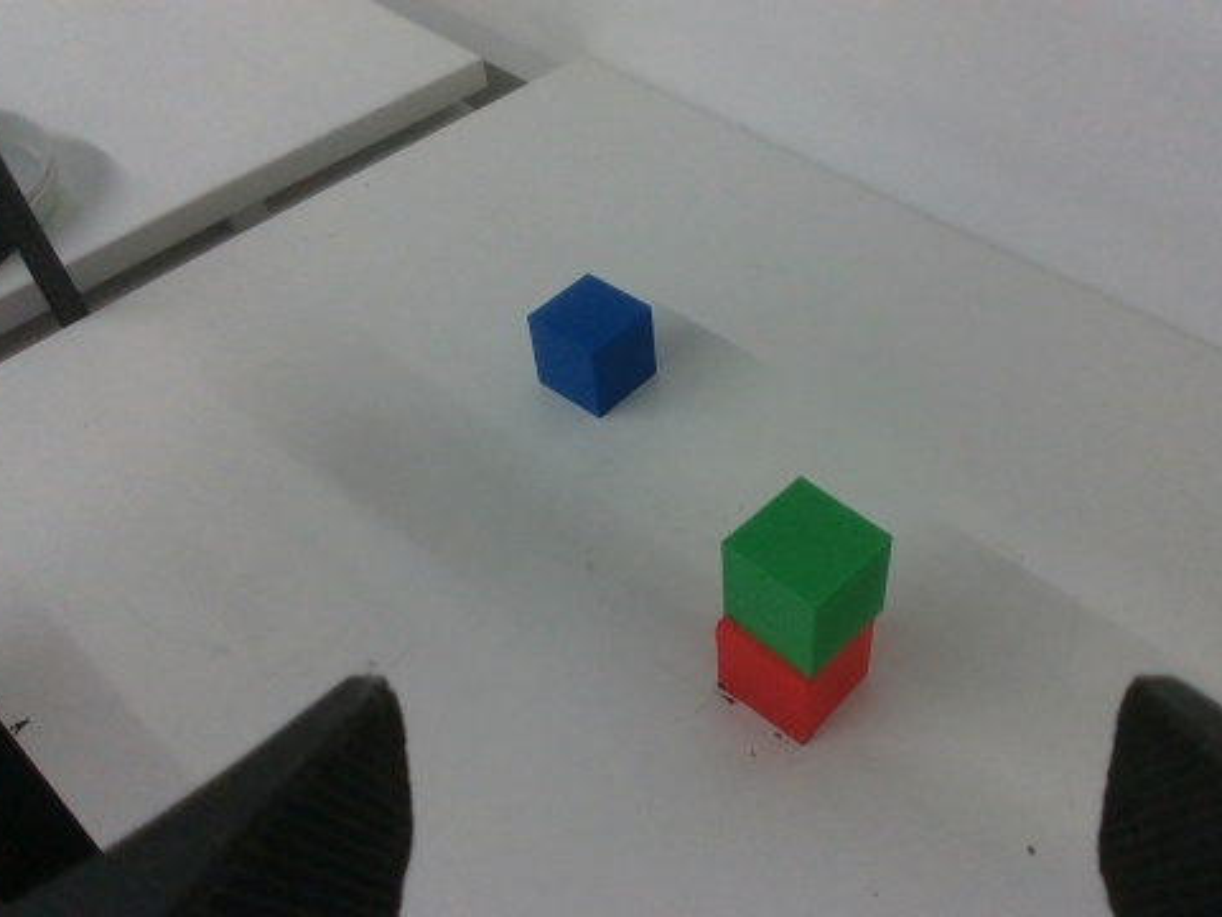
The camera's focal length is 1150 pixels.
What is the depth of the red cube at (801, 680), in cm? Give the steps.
True size ≈ 6.3 cm
Endpoints: (720, 678), (857, 683)
Size in the image = √((857 - 720)² + (683 - 678)²) = 137 px
Depth = focal length · true size / size in the image = 1150 · 6.3 / 137 = 52.9 cm
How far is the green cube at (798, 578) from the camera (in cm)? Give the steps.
True size ≈ 6.7 cm
Endpoints: (755, 635), (852, 510)
Size in the image = √((852 - 755)² + (635 - 510)²) = 158 px
Depth = focal length · true size / size in the image = 1150 · 6.7 / 158 = 48.8 cm
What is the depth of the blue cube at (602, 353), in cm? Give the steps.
True size ≈ 6.7 cm
Endpoints: (555, 297), (632, 389)
Size in the image = √((632 - 555)² + (389 - 297)²) = 120 px
Depth = focal length · true size / size in the image = 1150 · 6.7 / 120 = 64.2 cm
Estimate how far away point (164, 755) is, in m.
0.53
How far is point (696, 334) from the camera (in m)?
0.69
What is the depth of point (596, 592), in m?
0.57
